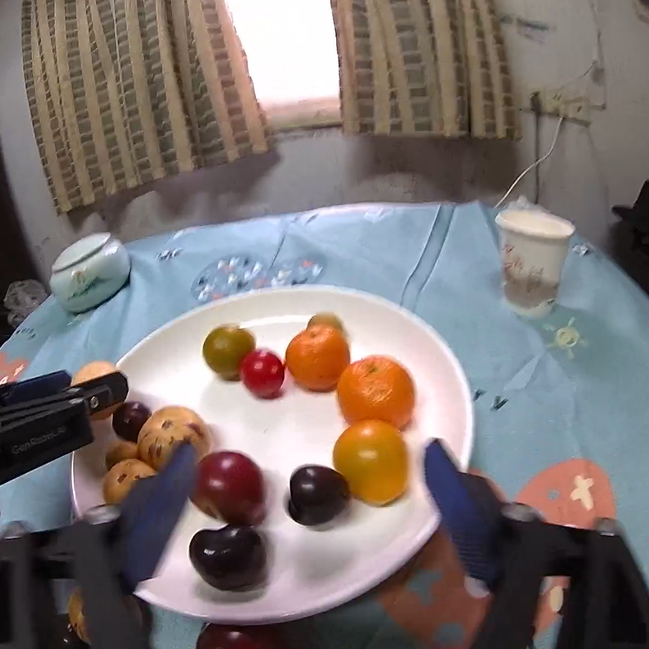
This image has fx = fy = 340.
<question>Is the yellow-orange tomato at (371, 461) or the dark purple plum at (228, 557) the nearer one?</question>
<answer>dark purple plum</answer>
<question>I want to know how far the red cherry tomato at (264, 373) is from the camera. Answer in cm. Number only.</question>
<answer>22.5</answer>
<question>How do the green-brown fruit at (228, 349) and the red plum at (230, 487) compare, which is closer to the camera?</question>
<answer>red plum</answer>
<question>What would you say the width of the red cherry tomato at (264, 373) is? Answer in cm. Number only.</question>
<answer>3.1</answer>
